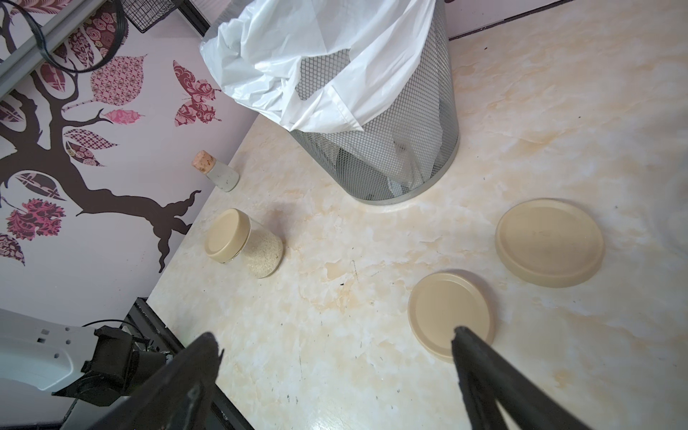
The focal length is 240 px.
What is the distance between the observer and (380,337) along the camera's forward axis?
0.30m

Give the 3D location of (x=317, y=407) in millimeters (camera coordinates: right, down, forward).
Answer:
(-22, 230, 297)

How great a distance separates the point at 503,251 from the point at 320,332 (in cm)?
24.9

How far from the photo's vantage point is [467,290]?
26.1cm

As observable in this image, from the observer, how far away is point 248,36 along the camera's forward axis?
17.6 centimetres

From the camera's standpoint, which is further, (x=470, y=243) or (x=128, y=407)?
(x=470, y=243)

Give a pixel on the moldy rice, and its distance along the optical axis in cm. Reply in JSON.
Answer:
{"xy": [265, 254], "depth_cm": 41.7}

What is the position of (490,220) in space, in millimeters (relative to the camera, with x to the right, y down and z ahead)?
(191, 16, 295)

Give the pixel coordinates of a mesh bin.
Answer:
(409, 119)

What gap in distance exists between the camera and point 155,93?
67.9 cm

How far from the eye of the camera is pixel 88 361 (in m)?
0.35

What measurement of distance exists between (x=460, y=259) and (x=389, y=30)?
24.1 cm

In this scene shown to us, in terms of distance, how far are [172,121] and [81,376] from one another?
605 millimetres

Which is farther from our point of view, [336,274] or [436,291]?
[336,274]

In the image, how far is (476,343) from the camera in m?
0.08

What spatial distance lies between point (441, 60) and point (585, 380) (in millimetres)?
302

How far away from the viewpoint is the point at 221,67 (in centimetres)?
20.7

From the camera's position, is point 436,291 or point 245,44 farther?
point 436,291

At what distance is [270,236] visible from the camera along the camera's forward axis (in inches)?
17.09
